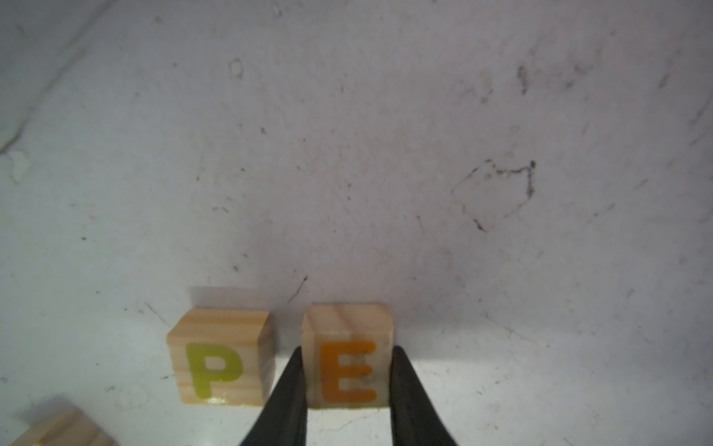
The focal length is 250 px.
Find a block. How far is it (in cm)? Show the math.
Location: (347, 333)
Opposite edges: (302, 356), (391, 355)
Span in pixels = sqrt((391 - 302)^2 + (356 - 355)^2) = 89 px
True span: about 2.9 cm
Depth = focal length * true span / span in pixels = 250 * 2.9 / 89 = 8.1 cm
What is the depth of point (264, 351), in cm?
8.9
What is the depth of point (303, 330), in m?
0.081
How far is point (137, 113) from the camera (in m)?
0.073
